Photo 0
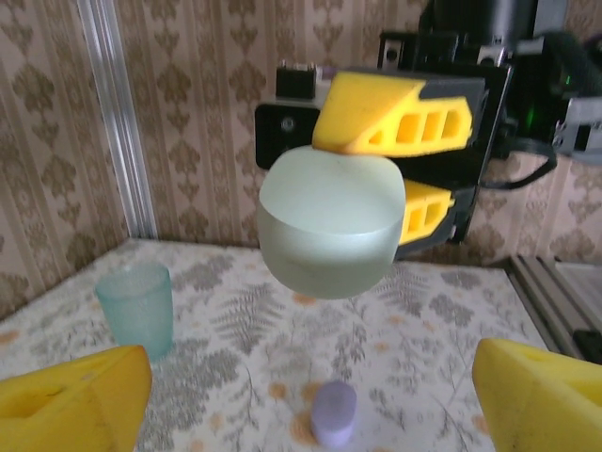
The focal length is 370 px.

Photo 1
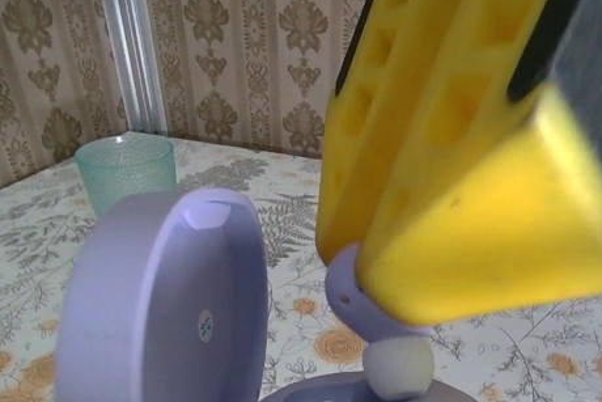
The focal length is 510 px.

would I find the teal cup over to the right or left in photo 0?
left
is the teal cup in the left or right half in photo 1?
left
